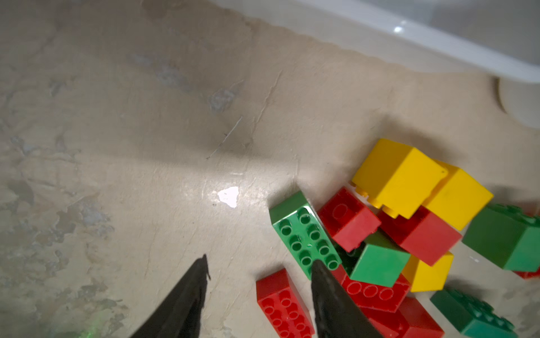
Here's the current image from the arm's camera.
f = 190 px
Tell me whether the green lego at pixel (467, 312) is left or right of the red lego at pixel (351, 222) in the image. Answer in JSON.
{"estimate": "right"}
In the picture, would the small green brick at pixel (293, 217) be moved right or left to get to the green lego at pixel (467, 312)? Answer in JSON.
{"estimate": "right"}
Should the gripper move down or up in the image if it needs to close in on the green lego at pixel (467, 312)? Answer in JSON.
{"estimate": "down"}
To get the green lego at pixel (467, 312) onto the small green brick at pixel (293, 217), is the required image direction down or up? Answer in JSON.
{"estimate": "up"}
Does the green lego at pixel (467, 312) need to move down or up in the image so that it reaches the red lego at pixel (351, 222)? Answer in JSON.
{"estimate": "up"}
